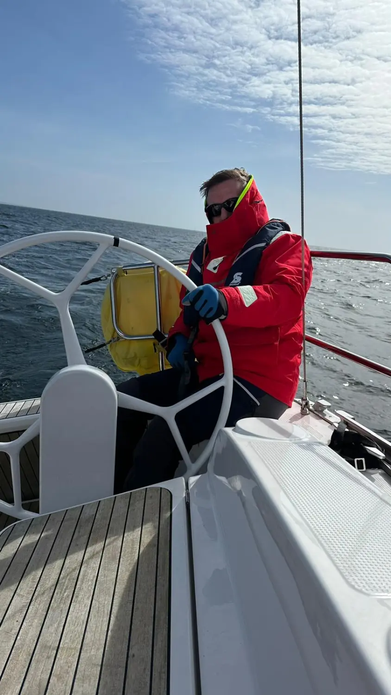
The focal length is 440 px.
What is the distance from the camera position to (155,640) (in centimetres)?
78

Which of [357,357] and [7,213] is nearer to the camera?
[357,357]

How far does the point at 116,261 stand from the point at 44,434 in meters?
7.12

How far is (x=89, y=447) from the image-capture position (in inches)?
49.0

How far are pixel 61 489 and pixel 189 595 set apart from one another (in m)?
0.54

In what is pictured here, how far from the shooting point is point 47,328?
468cm

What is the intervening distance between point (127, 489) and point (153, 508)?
292 mm

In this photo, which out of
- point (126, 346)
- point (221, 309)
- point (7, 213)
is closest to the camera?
point (221, 309)

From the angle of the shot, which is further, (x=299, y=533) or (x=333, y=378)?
(x=333, y=378)

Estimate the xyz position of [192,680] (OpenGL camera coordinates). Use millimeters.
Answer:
(-6, -529, -699)

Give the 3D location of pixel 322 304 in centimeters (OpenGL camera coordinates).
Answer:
(221, 75, -768)

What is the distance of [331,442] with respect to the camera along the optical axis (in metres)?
1.67

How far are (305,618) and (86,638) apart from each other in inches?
17.0

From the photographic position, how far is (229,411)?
148 cm

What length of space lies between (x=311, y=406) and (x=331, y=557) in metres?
1.60

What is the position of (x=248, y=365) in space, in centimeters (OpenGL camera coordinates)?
(19, -6, -156)

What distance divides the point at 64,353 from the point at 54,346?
253 millimetres

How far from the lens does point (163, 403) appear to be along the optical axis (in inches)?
67.4

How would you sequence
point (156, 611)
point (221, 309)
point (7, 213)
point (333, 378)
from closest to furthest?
1. point (156, 611)
2. point (221, 309)
3. point (333, 378)
4. point (7, 213)

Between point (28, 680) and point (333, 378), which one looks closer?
point (28, 680)

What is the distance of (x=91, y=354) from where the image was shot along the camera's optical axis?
4.07 m

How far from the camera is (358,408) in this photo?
393cm

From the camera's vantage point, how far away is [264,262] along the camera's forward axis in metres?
1.63
